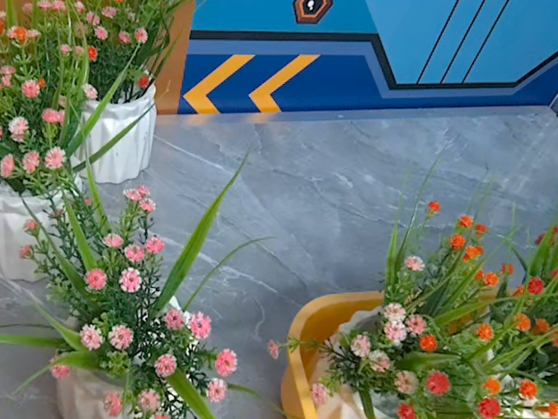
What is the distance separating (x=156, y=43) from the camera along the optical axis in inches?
19.61

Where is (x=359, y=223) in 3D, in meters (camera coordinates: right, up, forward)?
(0.076, -0.017, 0.591)

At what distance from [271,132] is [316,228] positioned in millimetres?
144

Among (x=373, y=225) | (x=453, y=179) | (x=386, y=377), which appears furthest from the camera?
(x=453, y=179)

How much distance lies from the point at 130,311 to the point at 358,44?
535 mm

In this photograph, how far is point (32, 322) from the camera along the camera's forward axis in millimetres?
398

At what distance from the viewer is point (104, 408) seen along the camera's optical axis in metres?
0.30

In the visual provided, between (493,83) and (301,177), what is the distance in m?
0.38

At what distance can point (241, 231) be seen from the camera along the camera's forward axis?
21.05 inches

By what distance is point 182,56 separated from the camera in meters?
0.63

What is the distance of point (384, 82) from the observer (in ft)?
2.53

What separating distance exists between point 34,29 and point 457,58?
578 millimetres

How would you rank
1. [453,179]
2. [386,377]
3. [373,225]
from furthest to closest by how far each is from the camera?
1. [453,179]
2. [373,225]
3. [386,377]

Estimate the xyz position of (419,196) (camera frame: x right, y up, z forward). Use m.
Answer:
(0.143, 0.008, 0.635)

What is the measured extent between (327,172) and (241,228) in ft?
0.46

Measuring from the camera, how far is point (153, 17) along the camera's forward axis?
472 mm

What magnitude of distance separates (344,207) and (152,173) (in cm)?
20.2

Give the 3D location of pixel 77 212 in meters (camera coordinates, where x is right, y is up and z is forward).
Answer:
(-0.107, -0.002, 0.280)

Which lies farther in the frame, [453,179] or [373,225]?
[453,179]

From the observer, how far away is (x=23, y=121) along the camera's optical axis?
1.028 feet

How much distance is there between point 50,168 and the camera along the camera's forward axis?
0.25 meters
